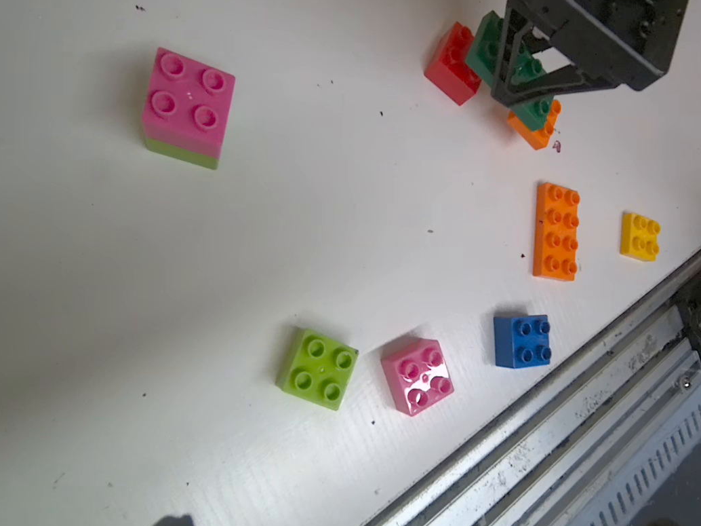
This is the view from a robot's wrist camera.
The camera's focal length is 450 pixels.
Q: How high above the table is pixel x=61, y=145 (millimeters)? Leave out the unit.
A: 0
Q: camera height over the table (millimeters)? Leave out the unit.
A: 249
